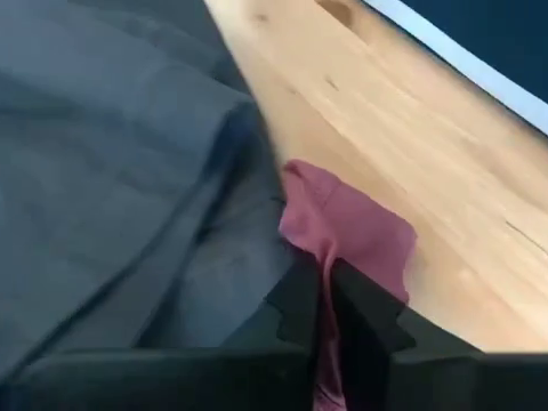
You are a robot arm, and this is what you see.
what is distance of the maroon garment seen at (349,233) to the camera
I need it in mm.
Approximately 124 millimetres.
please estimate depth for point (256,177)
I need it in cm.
The depth is 16.2 centimetres.
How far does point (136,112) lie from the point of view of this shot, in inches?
It's about 5.6 inches away.
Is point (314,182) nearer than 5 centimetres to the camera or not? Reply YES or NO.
NO
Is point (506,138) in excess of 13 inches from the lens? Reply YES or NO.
NO
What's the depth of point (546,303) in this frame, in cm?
Looks like 13.4 centimetres.
